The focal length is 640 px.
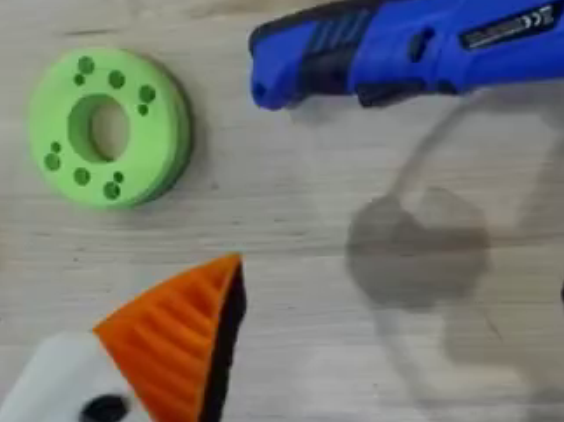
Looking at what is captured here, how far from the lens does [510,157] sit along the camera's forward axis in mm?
326

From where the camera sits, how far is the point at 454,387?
343 millimetres

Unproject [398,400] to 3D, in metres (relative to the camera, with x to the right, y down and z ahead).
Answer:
(0.066, 0.108, 0.353)

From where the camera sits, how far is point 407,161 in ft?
1.126

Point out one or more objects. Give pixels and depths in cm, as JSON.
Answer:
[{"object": "screwdriver", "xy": [463, 39], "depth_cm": 28.5}, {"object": "holder", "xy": [110, 126], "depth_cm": 39.3}]

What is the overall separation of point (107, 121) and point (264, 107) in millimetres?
105

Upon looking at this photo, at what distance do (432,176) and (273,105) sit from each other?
3.61 inches

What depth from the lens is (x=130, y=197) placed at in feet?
1.224

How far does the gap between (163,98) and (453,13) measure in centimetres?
16.1

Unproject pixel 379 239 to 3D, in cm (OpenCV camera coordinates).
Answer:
(5.4, 1.6, 35.1)

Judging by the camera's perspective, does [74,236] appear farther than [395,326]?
Yes

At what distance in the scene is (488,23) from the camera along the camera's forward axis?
0.281 meters

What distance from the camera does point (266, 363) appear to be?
377 mm

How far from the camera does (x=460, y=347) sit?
34.0 centimetres

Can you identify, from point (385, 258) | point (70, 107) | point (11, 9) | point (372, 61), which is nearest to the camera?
point (372, 61)

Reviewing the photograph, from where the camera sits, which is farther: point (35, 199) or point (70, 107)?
point (35, 199)

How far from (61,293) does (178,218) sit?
9.0 cm

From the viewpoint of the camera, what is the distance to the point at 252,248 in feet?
1.228
